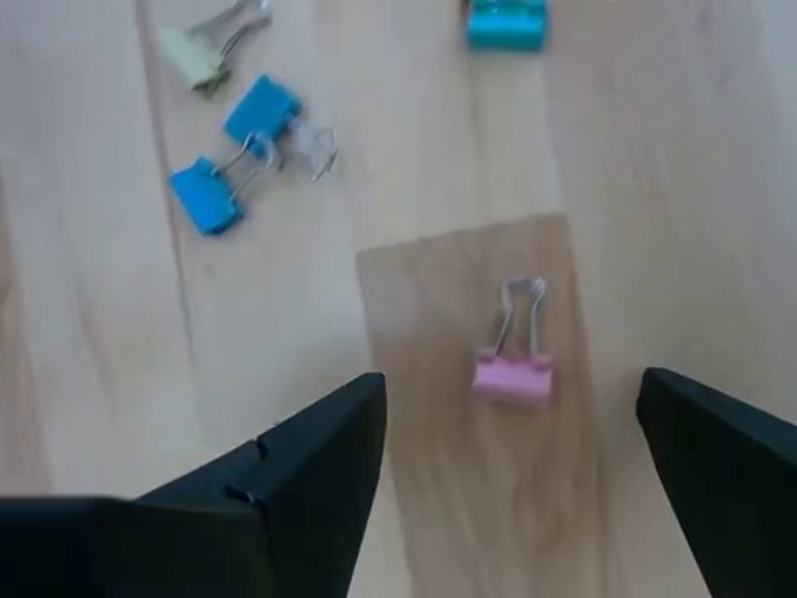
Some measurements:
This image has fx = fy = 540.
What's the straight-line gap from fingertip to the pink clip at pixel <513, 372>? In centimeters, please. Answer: approx. 0.6 cm
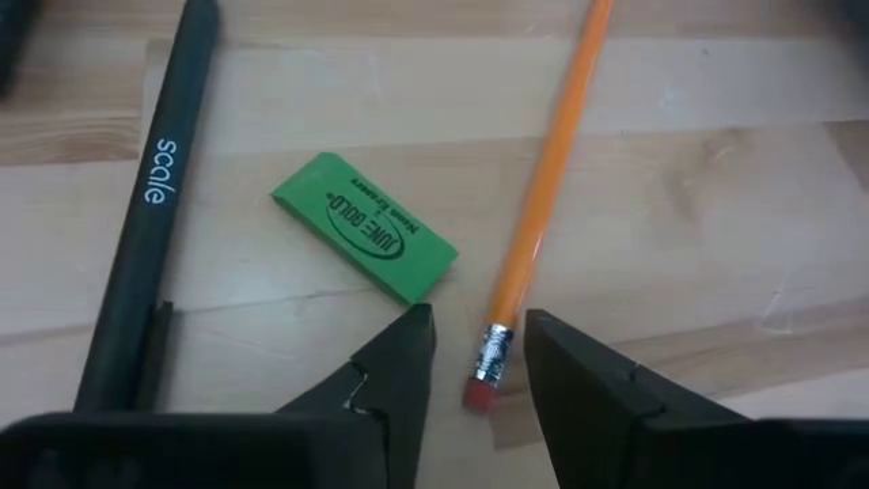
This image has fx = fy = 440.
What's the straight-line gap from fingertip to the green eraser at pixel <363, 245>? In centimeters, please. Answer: approx. 3.4 cm
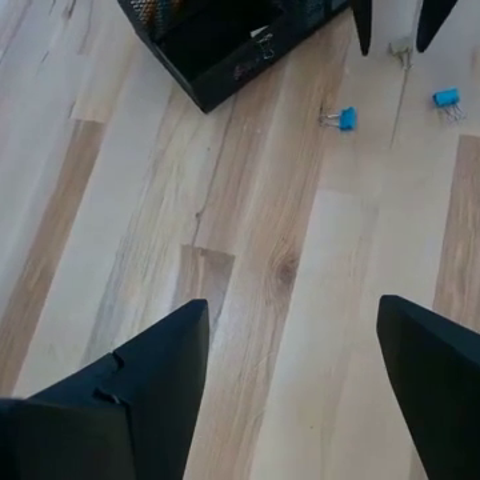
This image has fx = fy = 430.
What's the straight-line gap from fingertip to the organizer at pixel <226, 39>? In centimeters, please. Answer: approx. 29.1 cm
